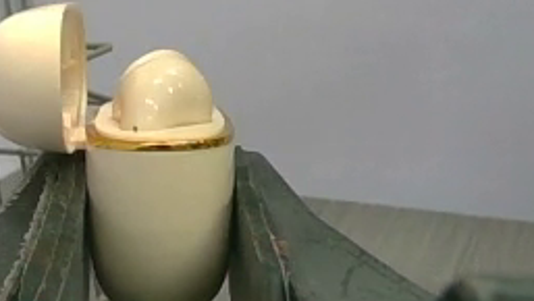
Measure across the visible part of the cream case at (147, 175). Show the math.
Actual size ~ 5.0 cm
Edges: (36, 8), (220, 285)
Size in the image = sqrt((220 - 36)**2 + (285 - 8)**2) = 333 px
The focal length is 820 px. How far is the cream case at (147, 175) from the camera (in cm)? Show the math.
Depth = focal length * actual size / size in the image = 820 * 5.0 / 333 = 12.3 cm
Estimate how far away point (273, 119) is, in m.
0.894
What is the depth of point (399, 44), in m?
0.806
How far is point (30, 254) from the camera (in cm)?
9.3
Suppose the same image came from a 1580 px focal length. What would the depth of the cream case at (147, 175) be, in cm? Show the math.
Depth = focal length * actual size / size in the image = 1580 * 5.0 / 333 = 23.7 cm
